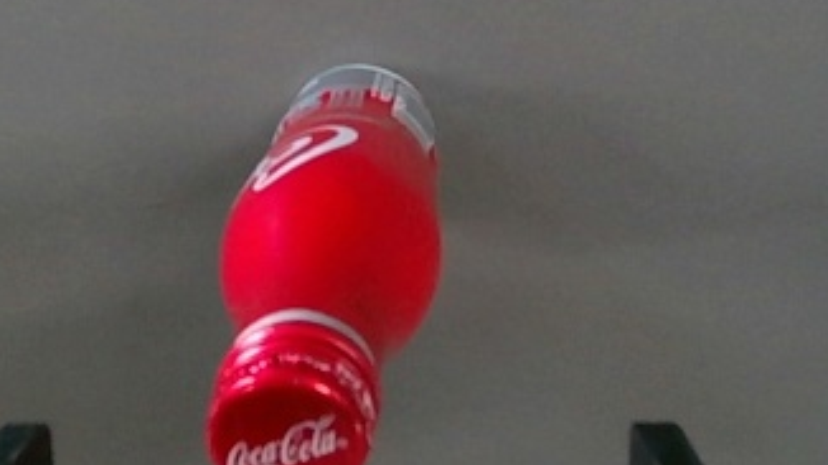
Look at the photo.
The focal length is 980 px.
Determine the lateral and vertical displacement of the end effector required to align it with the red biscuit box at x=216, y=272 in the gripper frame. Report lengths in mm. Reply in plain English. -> There isn't a red biscuit box in this view.
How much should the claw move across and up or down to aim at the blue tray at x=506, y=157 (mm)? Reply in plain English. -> I don't see any blue tray in this image.
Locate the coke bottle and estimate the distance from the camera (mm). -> x=323, y=268, 180 millimetres
